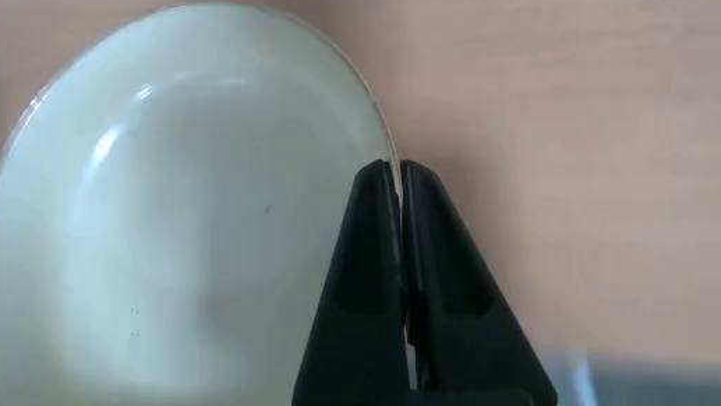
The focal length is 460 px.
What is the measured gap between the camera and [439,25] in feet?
0.71

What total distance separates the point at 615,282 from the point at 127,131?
19.8 centimetres

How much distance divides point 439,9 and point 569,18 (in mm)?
60

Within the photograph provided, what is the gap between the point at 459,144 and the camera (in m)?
0.20

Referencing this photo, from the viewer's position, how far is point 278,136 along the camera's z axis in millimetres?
166

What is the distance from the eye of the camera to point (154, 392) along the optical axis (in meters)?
0.17

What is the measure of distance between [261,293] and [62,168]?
0.10m

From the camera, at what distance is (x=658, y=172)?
0.18 meters

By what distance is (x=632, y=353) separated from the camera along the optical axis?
16.1 centimetres

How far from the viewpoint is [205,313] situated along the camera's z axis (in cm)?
17.1

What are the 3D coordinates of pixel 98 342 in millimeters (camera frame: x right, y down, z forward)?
(-100, 53, 175)

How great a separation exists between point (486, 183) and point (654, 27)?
103 mm

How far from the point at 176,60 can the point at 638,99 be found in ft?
0.62

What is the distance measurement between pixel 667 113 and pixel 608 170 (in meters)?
0.04

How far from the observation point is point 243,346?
16.4 cm

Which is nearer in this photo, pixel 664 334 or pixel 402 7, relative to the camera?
pixel 664 334

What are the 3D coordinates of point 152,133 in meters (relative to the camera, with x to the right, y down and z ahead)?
(-0.083, -0.028, 0.180)

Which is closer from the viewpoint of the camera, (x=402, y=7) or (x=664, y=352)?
(x=664, y=352)

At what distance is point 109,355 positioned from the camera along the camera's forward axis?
17.4cm

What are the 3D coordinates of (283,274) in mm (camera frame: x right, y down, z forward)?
(-27, 25, 163)
